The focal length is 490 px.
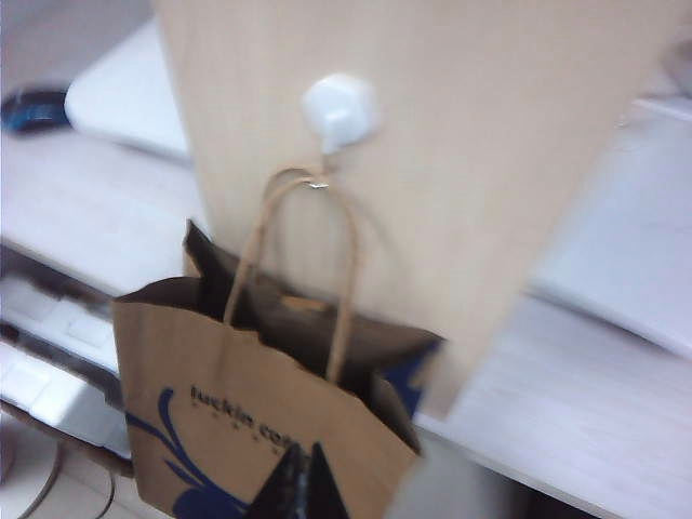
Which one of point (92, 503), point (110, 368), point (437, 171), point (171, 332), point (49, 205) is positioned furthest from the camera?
point (92, 503)

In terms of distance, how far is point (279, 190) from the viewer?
261mm

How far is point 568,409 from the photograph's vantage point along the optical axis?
1.400ft

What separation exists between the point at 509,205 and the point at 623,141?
0.418m

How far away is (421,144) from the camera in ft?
0.679

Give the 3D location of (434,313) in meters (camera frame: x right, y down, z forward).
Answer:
(0.051, 0.034, 0.305)

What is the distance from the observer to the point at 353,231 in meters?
0.271

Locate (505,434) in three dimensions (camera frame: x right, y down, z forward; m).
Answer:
(0.128, 0.147, 0.413)

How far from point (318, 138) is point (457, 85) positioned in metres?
0.071

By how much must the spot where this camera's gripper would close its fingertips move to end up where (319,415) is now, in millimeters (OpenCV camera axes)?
(-10, 56, 196)

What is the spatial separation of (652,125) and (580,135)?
47.8 cm

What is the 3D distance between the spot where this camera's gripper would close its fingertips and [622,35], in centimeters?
14.6

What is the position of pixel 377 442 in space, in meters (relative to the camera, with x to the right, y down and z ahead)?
(0.014, 0.102, 0.273)

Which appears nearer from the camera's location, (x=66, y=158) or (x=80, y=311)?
(x=66, y=158)

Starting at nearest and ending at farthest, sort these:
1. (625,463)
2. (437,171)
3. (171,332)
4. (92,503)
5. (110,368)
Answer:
(437,171) → (171,332) → (625,463) → (110,368) → (92,503)

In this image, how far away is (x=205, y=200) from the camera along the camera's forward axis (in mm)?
314

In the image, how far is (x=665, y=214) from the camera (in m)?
0.485

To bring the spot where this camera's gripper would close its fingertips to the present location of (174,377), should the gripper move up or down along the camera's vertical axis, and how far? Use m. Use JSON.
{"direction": "down", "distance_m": 0.044}

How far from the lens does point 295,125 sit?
0.746 ft

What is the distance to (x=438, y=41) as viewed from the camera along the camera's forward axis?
170mm

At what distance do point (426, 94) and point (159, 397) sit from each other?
285 millimetres

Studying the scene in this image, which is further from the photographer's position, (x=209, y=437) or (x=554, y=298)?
(x=554, y=298)

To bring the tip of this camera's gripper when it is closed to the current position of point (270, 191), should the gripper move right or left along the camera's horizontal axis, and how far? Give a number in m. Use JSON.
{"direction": "left", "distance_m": 0.037}

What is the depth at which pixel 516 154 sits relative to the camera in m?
0.192

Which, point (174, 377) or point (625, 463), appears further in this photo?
point (625, 463)

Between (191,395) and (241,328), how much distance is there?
0.080 m

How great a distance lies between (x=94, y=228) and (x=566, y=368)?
486 mm
